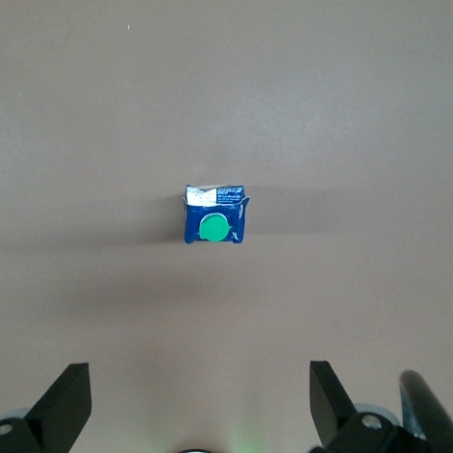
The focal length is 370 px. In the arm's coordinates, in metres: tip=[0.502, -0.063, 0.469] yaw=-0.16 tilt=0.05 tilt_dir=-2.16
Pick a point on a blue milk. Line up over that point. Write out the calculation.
Blue milk: at (214, 216)
Where the gripper would land: (220, 223)
Offset right in the picture ≈ -0.003 m
Offset up in the picture ≈ 0.036 m
Picture right, in the arm's axes = (cos(yaw), sin(yaw)) = (cos(-0.16), sin(-0.16)) = (0.987, -0.159)
Picture up, in the arm's axes = (-sin(yaw), cos(yaw)) = (0.159, 0.987)
Move = offset right × picture right + offset up × picture up = -0.003 × (0.987, -0.159) + 0.036 × (0.159, 0.987) = (0.003, 0.036) m
Target = tip + move = (0.502, -0.063) + (0.003, 0.036) = (0.505, -0.027) m
Distance to move = √(0.003² + 0.036²) = 0.036 m
Lined up already (within 0.02 m)? 0.036 ≥ 0.02, so no
